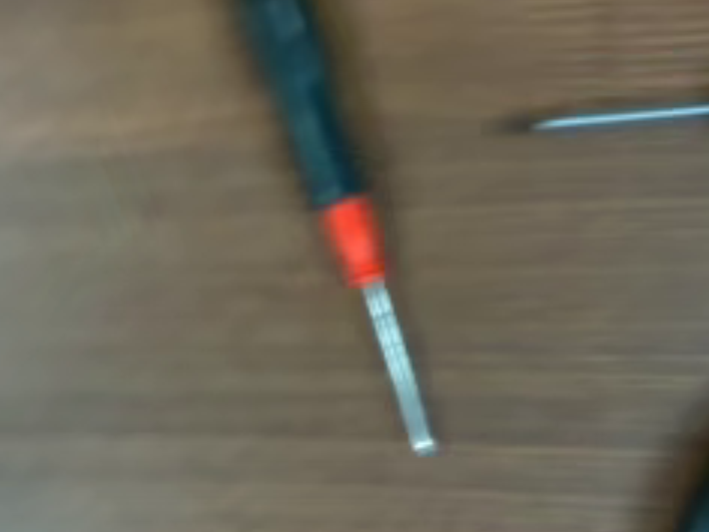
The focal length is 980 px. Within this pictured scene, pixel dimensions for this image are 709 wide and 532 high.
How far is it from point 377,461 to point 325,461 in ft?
0.048

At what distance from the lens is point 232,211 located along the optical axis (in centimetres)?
28.3

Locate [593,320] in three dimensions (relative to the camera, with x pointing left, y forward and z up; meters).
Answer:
(-0.066, 0.281, -0.015)

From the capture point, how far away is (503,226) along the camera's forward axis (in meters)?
0.281

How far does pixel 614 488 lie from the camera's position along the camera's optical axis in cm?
28.1

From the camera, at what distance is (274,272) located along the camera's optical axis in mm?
283

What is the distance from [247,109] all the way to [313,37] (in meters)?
0.032

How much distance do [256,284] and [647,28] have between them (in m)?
0.133

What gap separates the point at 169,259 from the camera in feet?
0.929

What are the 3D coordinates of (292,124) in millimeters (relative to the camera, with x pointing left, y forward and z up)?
(17, 268, 39)

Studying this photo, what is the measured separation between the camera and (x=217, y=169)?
0.283 meters

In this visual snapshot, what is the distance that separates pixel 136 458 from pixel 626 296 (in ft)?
0.483

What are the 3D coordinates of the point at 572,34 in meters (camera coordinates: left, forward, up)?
(-0.062, 0.280, 0.067)

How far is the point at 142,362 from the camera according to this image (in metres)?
0.284

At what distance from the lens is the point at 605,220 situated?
28.1 cm

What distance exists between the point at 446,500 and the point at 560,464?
33 mm

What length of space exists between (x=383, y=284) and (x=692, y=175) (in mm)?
92

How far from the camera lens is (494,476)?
0.282 m
